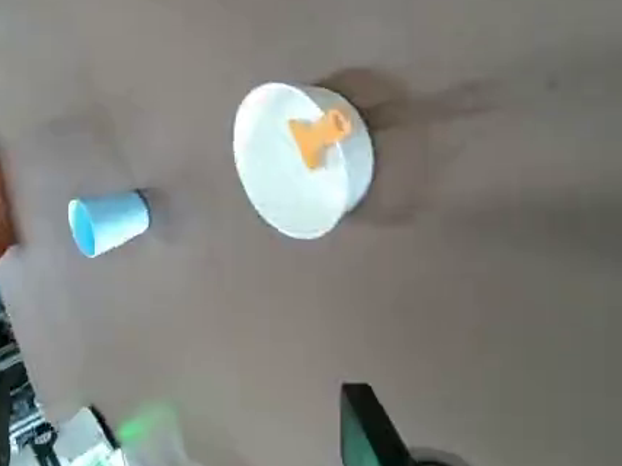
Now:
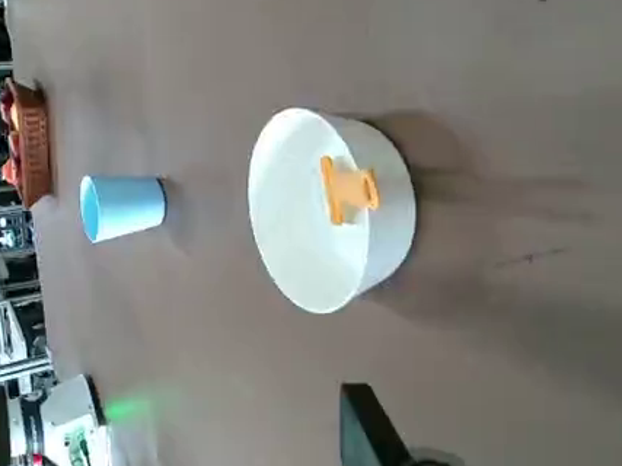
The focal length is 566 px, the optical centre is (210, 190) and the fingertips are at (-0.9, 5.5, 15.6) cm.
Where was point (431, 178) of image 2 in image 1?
[377, 113]
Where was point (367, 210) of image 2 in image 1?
[338, 142]
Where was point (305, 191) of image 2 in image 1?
[280, 151]
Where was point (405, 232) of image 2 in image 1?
[367, 160]
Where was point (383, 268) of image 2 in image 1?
[359, 186]
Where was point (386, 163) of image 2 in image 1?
[344, 106]
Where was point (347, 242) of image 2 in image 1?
[323, 181]
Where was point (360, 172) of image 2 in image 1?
[328, 113]
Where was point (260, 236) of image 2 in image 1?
[252, 194]
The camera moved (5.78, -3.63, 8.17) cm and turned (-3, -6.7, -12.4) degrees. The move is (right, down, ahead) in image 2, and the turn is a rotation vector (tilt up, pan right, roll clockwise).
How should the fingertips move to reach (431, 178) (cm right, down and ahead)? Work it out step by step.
Match in image 1: (377, 113)
Lens distortion: small
Corrected for the turn = (377, 113) rotated by (3, 6.7, 12.4) degrees = (470, 126)
Disparity in y = 126 - 178 = -52 px
Pixels from centre = 126 - 190 = -64 px
Depth = (focal length · move down - pixels from centre · move ahead) / disparity = (566 · (-3.63) - (-64) · 8.17) / (-52) = (-2054.58 - (-522.88)) / (-52) = -1531.7 / (-52) = 29.5 cm
Right of the camera = (x - centre x) · depth / focal length = (431 - 210) · 29.5 / 566 = 11.5 cm
Down from the camera = (y - centre y) · depth / focal length = (178 - 190) · 29.5 / 566 = -0.6 cm
Offset = (right, down, depth) - fingertips = (11.5, -0.6, 29.5) - (-0.9, 5.5, 15.6) = (12.4, -6.1, 13.9) cm
Between the fingers? no
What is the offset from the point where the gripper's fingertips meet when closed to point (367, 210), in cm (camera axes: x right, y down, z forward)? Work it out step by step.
Match in image 1: (338, 142)
Lens distortion: small
Corrected for the turn = (338, 142) rotated by (3, 6.7, 12.4) degrees = (421, 147)
Disparity in y = 147 - 210 = -63 px
Pixels from centre = 147 - 190 = -43 px
Depth = (focal length · move down - pixels from centre · move ahead) / disparity = (566 · (-3.63) - (-43) · 8.17) / (-63) = (-2054.58 - (-351.31)) / (-63) = -1703.27 / (-63) = 27.0 cm
Right of the camera = (x - centre x) · depth / focal length = (367 - 210) · 27.0 / 566 = 7.5 cm
Down from the camera = (y - centre y) · depth / focal length = (210 - 190) · 27.0 / 566 = 1.0 cm
Offset = (right, down, depth) - fingertips = (7.5, 1.0, 27.0) - (-0.9, 5.5, 15.6) = (8.4, -4.5, 11.4) cm
Between the fingers? no
